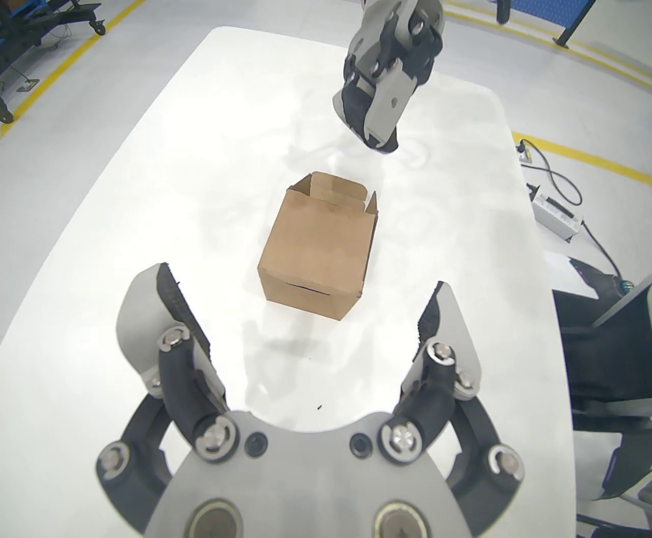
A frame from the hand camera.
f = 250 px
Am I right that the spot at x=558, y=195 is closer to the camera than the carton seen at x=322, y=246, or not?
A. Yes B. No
B
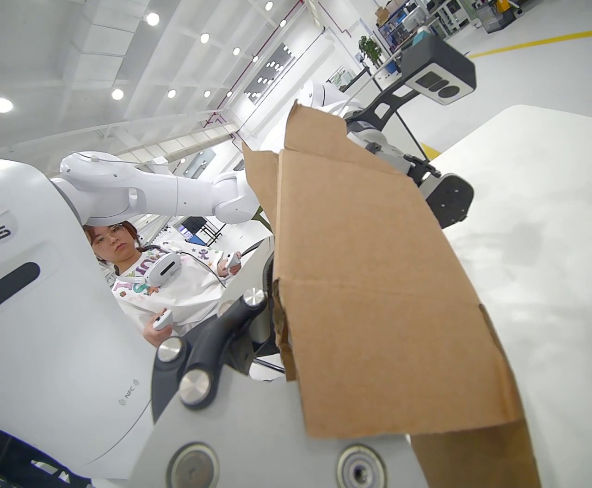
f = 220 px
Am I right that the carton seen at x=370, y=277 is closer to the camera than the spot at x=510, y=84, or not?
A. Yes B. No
A
